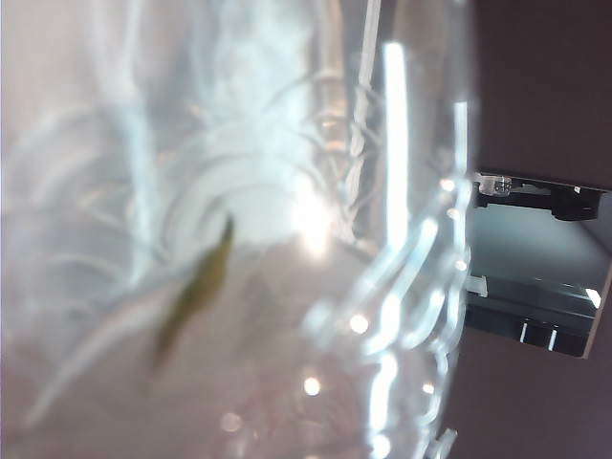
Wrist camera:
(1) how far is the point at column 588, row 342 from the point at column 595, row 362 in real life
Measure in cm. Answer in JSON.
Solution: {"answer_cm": 2.5}
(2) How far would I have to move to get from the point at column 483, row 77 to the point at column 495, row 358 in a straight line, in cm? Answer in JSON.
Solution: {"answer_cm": 35.1}
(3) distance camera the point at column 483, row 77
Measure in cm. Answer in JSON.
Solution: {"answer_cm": 51.3}
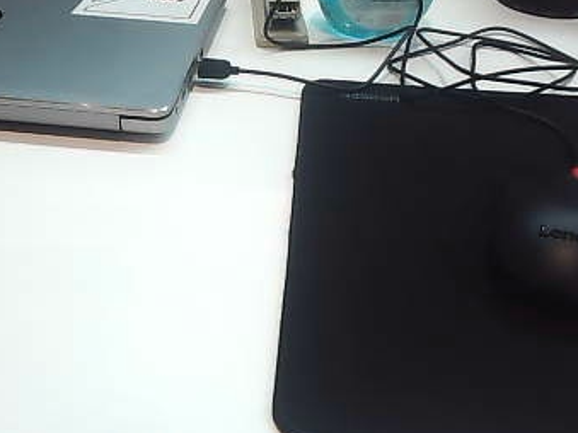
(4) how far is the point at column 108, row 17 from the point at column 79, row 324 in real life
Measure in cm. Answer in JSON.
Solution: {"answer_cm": 28.3}
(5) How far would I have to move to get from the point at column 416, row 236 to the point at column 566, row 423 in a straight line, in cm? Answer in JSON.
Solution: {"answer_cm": 11.0}
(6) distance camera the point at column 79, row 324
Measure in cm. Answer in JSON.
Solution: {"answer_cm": 30.6}
